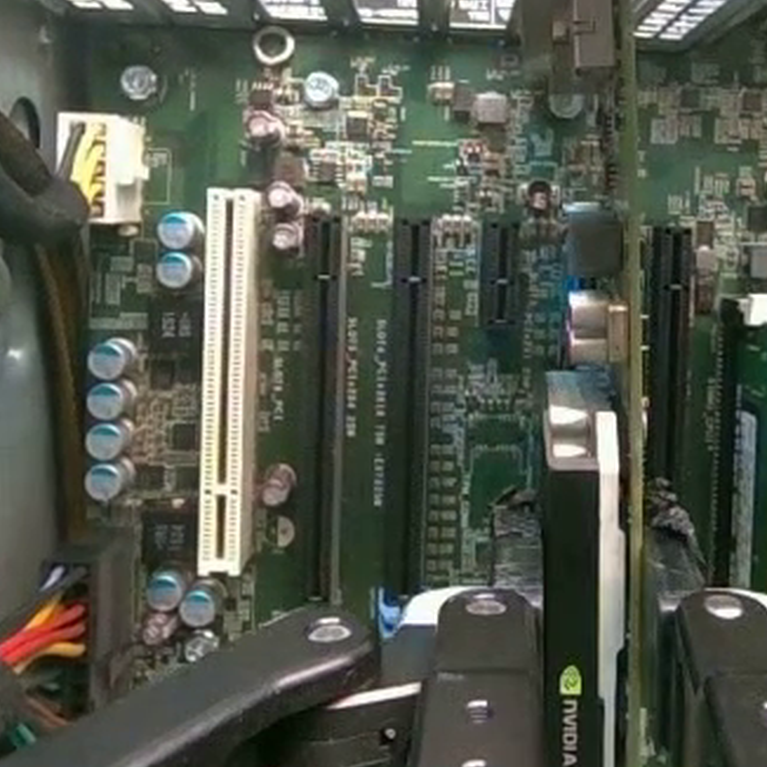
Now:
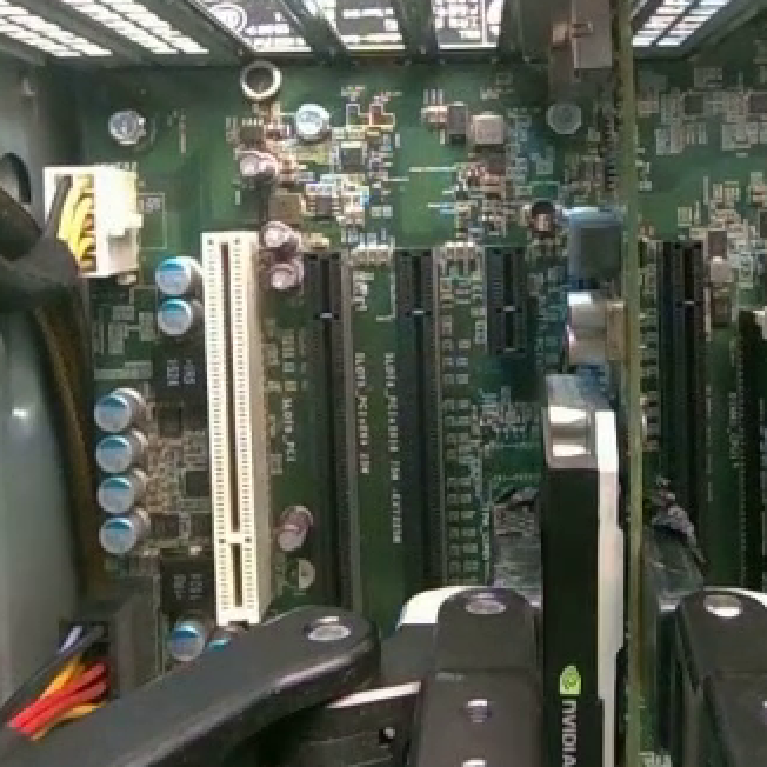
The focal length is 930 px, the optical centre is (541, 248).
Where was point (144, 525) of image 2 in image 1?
[129, 475]
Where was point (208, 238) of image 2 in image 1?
[214, 194]
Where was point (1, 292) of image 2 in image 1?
[18, 225]
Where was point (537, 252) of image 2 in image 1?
[531, 230]
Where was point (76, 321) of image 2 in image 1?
[76, 267]
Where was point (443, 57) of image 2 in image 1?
[452, 36]
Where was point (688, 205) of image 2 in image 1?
[679, 194]
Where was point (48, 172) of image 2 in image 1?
[62, 118]
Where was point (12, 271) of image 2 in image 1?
[31, 205]
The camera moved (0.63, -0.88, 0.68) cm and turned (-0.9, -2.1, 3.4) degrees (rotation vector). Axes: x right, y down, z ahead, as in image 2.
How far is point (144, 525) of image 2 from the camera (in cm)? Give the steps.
Match in image 1: (129, 475)
Lens distortion: small
Without the rotation = (129, 475) rotated by (0.9, 2.1, -3.4) degrees = (184, 479)
Disparity in y = 479 - 525 = -46 px
Pixels from centre = 479 - 248 = 231 px
Depth = (focal length * move down - pixels from centre * move ahead) / disparity = (930 * (-0.88) - 231 * 0.68) / (-46) = (-818.4 - 157.08) / (-46) = -975.48 / (-46) = 21.2 cm
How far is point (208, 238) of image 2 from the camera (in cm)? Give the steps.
Match in image 1: (214, 194)
Lens distortion: small
Without the rotation = (214, 194) rotated by (0.9, 2.1, -3.4) degrees = (249, 198)
Disparity in x = 249 - 208 = 41 px
Pixels from centre = 249 - 541 = -292 px
Depth = (focal length * move right - pixels from centre * move ahead) / disparity = (930 * 0.63 - (-292) * 0.68) / 41 = (585.9 - (-198.56)) / 41 = 784.46 / 41 = 19.1 cm
